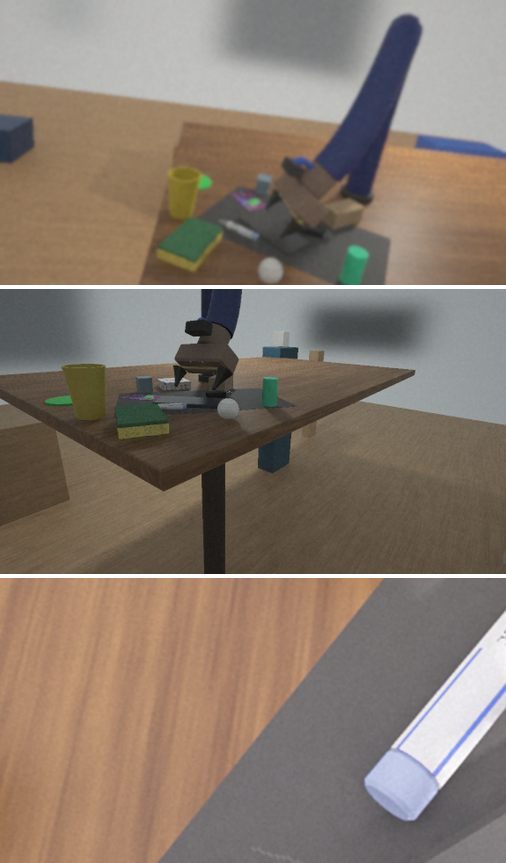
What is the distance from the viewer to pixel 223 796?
156mm

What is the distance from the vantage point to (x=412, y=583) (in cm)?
16.8

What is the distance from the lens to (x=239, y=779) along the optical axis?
0.515 ft

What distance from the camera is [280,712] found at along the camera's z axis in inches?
6.36

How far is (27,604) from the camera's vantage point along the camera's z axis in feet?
0.609

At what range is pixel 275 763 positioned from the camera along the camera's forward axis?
0.515 ft

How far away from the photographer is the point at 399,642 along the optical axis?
0.534 feet

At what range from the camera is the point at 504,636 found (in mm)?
145

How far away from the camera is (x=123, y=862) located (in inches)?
6.11
